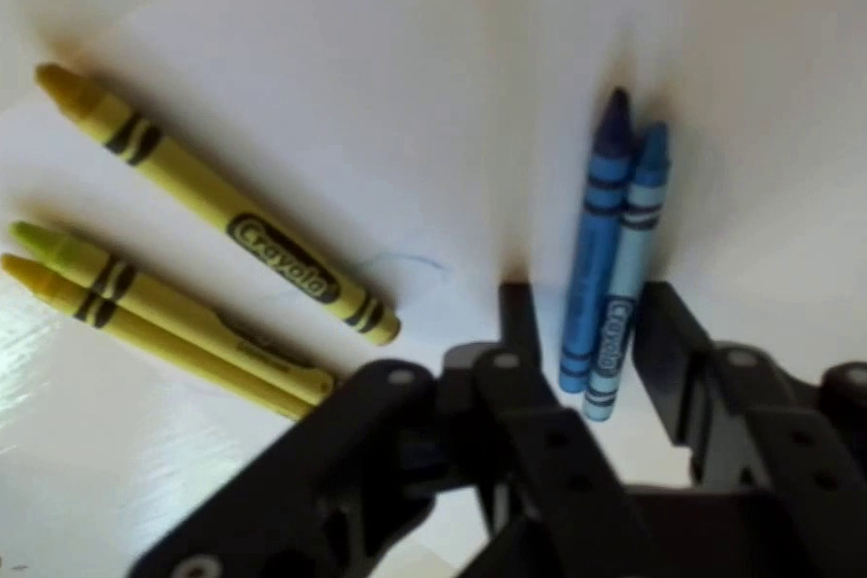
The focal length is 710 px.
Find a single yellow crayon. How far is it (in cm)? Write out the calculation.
Pixel: (209, 198)
Opposite edges: (36, 66), (397, 334)
Span in the image = √((397 − 36)² + (334 − 66)²) = 450 px
True span ≈ 9.1 cm
Distance = focal length × true span ÷ span in the image = 710 × 9.1 ÷ 450 = 14.4 cm
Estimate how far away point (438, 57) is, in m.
0.129
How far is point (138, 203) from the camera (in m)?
0.145
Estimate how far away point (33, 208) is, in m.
0.144
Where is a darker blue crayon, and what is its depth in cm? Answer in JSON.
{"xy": [593, 261], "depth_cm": 15.4}
